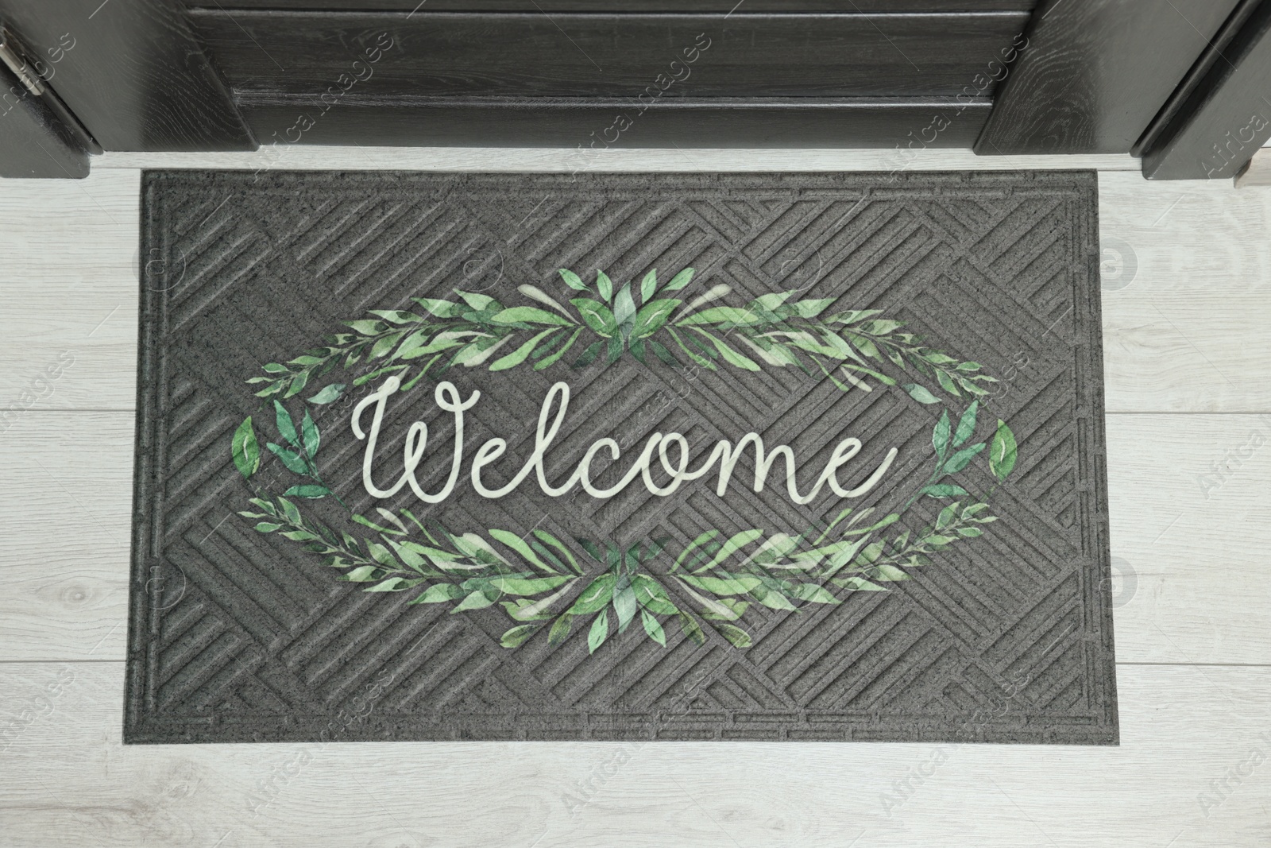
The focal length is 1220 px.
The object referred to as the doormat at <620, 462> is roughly 75.0 cm long.
